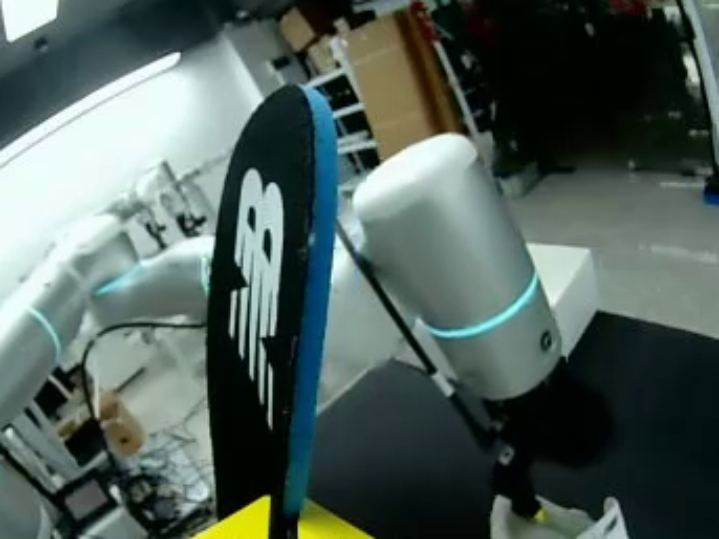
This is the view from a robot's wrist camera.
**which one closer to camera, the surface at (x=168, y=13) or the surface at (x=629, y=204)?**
surface at (x=629, y=204)

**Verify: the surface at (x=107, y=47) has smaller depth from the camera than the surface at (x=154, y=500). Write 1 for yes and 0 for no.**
0

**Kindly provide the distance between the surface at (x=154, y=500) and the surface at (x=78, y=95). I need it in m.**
4.09

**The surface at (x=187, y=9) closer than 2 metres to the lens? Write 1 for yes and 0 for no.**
0

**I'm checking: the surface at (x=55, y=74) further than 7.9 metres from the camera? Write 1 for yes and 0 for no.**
0

